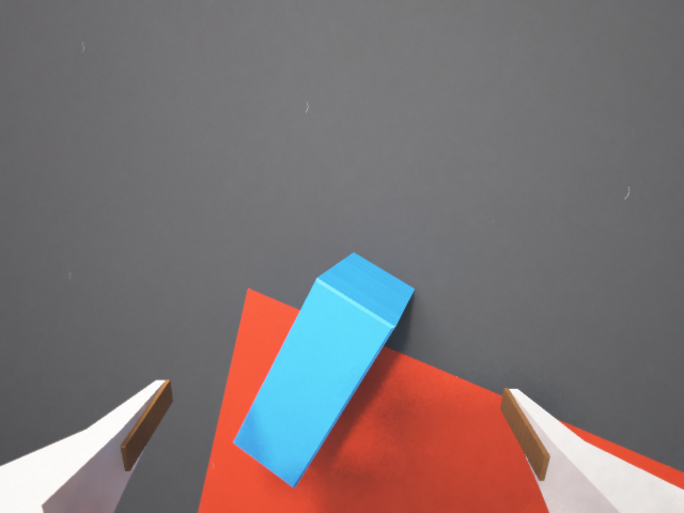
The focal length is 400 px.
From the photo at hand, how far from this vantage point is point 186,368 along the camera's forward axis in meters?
0.264

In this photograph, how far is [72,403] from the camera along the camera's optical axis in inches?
12.20

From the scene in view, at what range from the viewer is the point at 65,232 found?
10.76 inches

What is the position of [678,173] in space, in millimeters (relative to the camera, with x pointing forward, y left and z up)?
(159, -135, 33)

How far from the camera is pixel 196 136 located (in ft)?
0.738

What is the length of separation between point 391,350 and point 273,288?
7.6 cm

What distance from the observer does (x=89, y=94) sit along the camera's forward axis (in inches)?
9.54

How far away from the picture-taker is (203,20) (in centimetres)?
20.9

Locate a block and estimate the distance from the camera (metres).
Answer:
(322, 364), 0.166 metres

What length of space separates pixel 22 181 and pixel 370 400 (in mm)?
278

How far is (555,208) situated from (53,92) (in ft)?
0.980

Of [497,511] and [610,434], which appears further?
[497,511]

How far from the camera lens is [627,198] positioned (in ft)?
0.544

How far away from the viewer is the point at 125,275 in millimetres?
264

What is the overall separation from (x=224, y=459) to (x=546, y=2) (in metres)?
0.311

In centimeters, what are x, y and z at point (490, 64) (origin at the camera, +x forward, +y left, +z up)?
(17.2, -6.4, 8.3)

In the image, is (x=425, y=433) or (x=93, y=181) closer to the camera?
(x=425, y=433)

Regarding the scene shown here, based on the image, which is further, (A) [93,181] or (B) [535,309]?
(A) [93,181]
